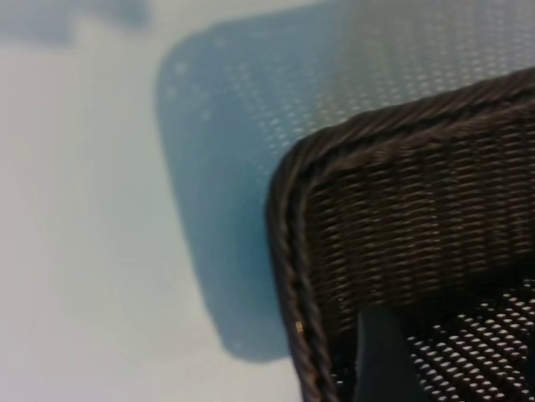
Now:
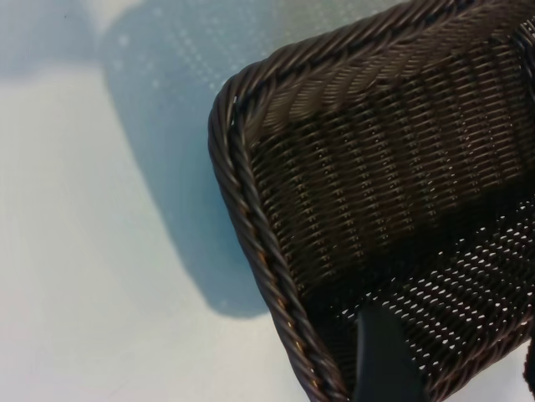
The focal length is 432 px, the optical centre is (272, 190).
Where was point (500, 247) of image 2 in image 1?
[522, 318]
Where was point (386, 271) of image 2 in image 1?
[407, 330]
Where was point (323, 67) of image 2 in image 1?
[395, 139]
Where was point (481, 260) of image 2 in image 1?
[503, 331]
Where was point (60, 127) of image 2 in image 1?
[102, 152]
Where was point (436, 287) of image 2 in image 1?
[457, 354]
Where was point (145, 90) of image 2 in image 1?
[194, 121]
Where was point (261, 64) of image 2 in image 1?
[332, 131]
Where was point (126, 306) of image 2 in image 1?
[141, 338]
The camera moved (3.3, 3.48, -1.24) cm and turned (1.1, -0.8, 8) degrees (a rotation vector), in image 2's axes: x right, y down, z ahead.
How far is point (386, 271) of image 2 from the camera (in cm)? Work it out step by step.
In image 1: (407, 330)
Lens distortion: small
With the camera's turn undone = (407, 330) rotated by (-1.1, 0.8, -8) degrees = (433, 319)
Parallax in y = 319 - 271 = 48 px
Pixels from centre = 319 - 190 = 129 px
Depth = (focal length * move down - pixels from centre * move ahead) / parallax = (432 * 3.48 - 129 * (-1.24)) / 48 = (1503.36 - (-159.96)) / 48 = 1663.32 / 48 = 34.7 cm
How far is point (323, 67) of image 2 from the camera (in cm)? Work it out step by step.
In image 1: (395, 139)
Lens distortion: small
With the camera's turn undone = (395, 139) rotated by (-1.1, 0.8, -8) degrees = (393, 130)
Parallax in x = 393 - 323 = 70 px
Pixels from centre = 393 - 272 = 121 px
Depth = (focal length * move right - pixels from centre * move ahead) / parallax = (432 * 3.3 - 121 * (-1.24)) / 70 = (1425.6 - (-150.04)) / 70 = 1575.64 / 70 = 22.5 cm
